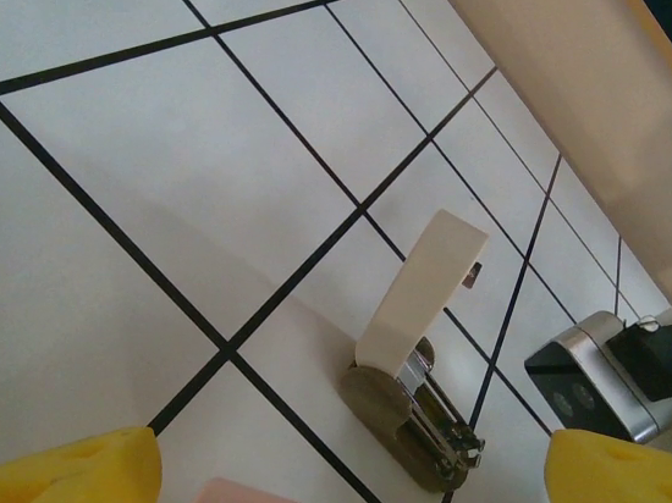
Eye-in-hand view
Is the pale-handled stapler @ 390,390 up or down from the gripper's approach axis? down
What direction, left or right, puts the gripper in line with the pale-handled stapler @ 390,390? right
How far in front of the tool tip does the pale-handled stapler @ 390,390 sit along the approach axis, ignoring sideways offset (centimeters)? 6
